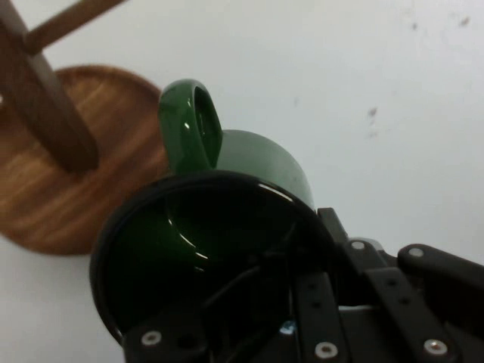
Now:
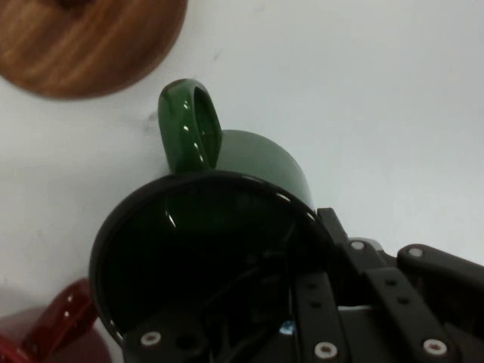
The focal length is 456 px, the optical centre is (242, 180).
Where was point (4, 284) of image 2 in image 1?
out of view
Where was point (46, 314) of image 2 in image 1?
out of view
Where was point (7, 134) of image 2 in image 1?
out of view
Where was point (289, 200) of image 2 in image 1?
moved
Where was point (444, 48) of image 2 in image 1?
hidden
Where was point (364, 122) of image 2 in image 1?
hidden
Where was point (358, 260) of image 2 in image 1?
on the gripper
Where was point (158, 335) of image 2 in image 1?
on the gripper
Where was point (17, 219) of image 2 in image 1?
out of view
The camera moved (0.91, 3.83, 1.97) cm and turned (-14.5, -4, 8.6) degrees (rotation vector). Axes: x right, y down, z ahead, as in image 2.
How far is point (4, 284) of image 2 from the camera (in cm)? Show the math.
Same point in image 1: out of view, so can't triangulate
Depth by eye ≈ 29.0 cm
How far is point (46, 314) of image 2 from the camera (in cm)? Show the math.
Same point in image 1: out of view, so can't triangulate
Depth by eye ≈ 22.1 cm
